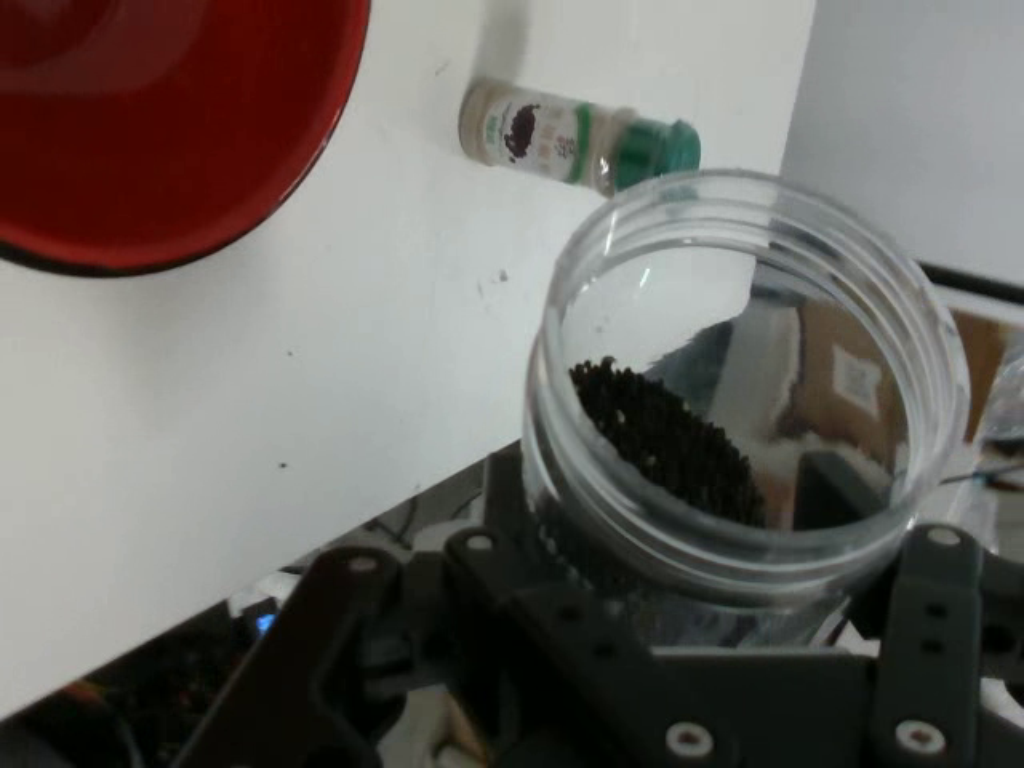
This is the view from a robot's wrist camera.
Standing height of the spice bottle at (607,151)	0.10 metres
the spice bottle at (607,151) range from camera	0.40 metres
